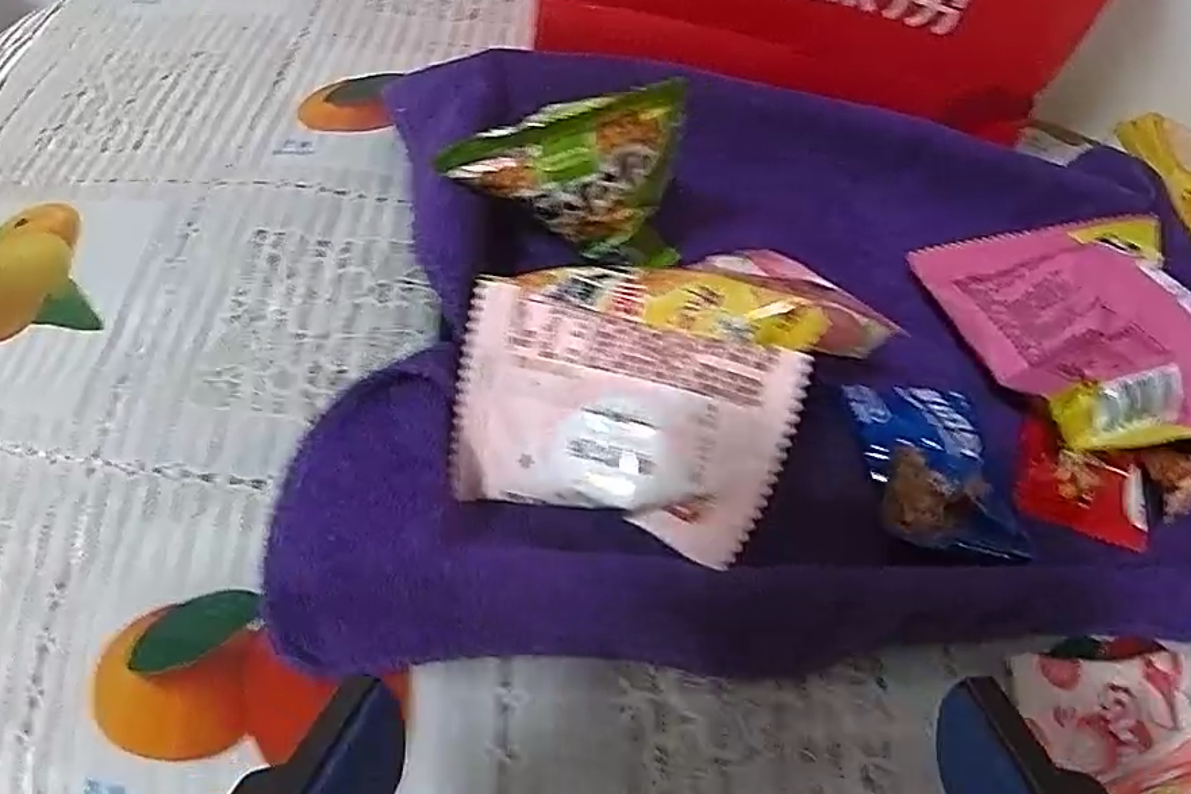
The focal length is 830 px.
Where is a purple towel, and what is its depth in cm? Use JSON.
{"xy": [380, 576], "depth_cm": 16.9}
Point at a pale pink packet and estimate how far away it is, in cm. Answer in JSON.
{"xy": [665, 429], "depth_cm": 18.7}
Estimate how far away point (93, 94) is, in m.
0.268
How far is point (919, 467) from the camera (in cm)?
24.2
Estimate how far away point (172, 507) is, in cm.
19.4
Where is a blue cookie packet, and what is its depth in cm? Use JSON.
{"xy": [921, 441], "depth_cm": 24.6}
